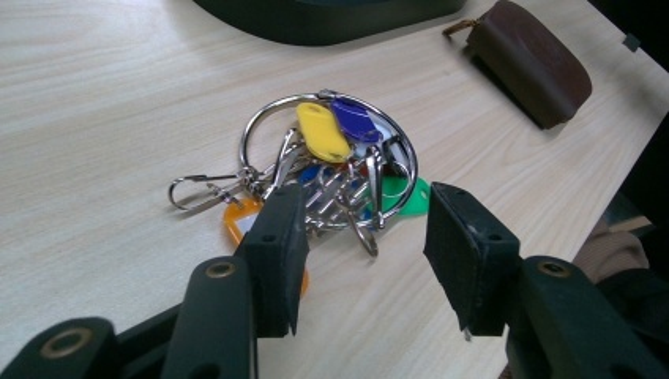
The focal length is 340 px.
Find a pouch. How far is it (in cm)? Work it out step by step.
Position in the image: (537, 68)
Endpoints: (482, 18), (577, 110)
Span in pixels = √((577 − 482)² + (110 − 18)²) = 132 px
Physical span ≈ 9.9 cm
Distance from the camera = focal length × physical span / span in pixels = 340 × 9.9 / 132 = 25.5 cm
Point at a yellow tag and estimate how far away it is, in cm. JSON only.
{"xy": [325, 142], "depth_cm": 15.7}
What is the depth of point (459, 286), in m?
0.08
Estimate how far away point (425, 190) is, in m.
0.19
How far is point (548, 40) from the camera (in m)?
0.28
